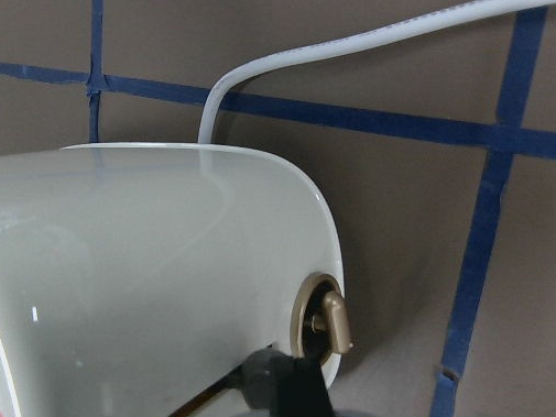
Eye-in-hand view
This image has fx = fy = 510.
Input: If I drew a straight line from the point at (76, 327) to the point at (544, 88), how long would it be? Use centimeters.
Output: approx 17.8 cm
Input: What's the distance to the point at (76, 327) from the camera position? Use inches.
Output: I'd estimate 5.0 in.
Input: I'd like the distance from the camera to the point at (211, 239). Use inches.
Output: Depth: 6.6 in.
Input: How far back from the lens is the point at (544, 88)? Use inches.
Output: Looks like 7.5 in.
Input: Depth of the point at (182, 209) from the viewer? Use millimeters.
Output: That's 168 mm.
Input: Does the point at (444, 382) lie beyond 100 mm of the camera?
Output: yes
